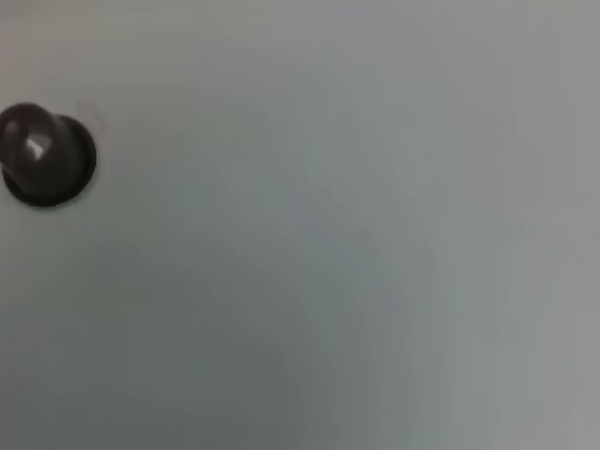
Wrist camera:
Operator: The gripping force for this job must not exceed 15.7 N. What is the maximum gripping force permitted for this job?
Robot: 15.7 N
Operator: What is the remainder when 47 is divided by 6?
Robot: 5
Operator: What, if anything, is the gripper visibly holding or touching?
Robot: Nothing visible
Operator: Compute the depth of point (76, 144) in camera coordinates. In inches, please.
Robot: 15.1
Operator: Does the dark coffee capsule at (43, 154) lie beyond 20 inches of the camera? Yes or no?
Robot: No
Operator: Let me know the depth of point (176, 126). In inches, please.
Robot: 15.4
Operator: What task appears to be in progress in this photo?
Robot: Unclear; possibly approaching a small dark object
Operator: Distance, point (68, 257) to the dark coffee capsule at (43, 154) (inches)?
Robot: 1.5
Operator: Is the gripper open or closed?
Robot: This cannot be determined, because no gripper fingers are clearly visible.
